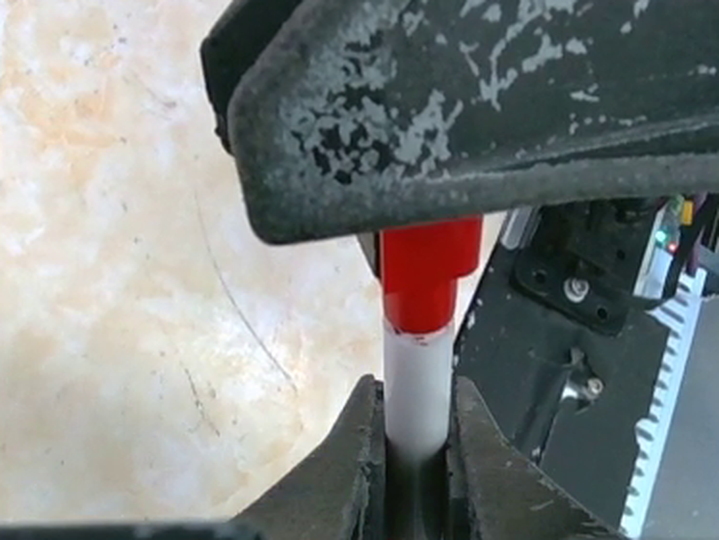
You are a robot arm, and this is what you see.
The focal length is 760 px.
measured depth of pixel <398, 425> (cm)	11
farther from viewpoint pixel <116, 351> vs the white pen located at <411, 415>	pixel <116, 351>
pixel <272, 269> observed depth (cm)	36
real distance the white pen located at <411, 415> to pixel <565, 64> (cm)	6
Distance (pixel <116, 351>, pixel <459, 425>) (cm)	25
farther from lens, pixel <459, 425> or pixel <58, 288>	pixel <58, 288>
